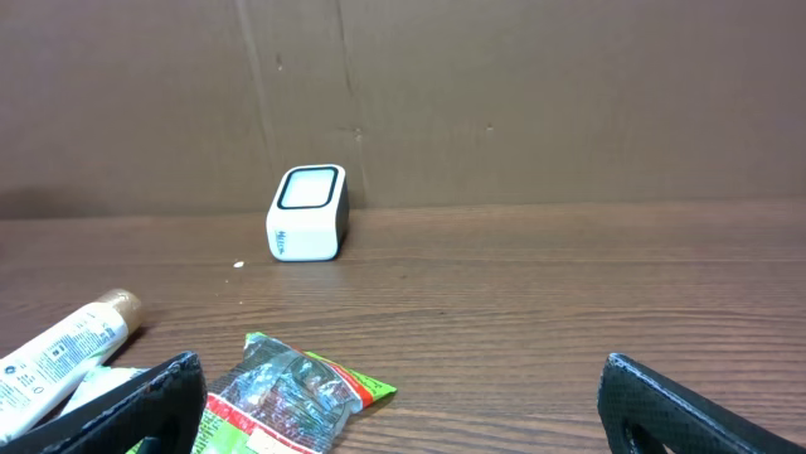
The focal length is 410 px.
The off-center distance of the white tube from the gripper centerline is 28.8 cm left.
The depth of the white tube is 32.7 cm.
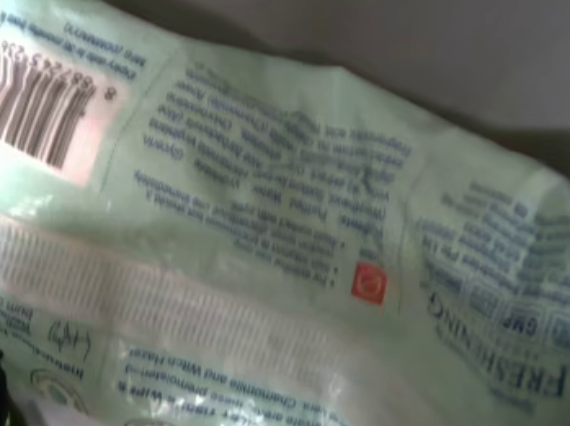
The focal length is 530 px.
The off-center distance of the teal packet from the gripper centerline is 0.1 cm right.
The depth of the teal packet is 8.1 cm.
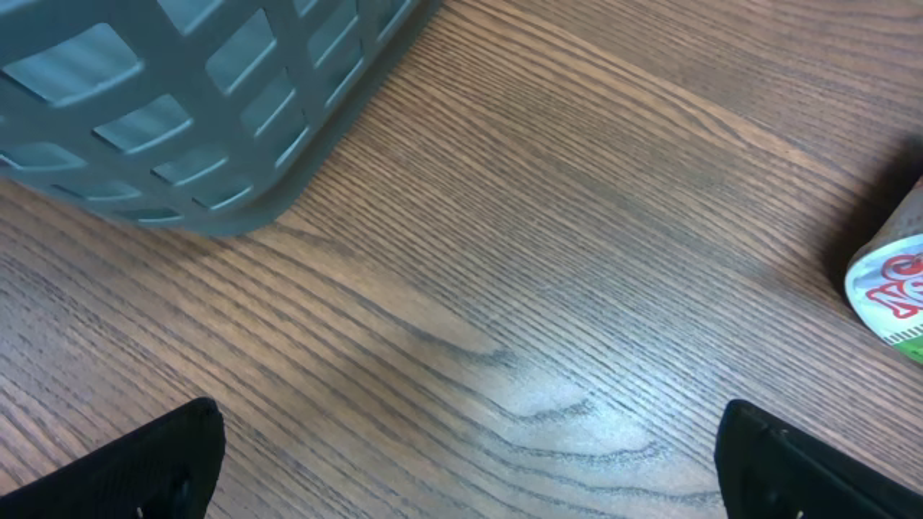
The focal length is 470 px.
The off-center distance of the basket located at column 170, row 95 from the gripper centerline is 7.0 cm left.
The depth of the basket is 11.2 cm.
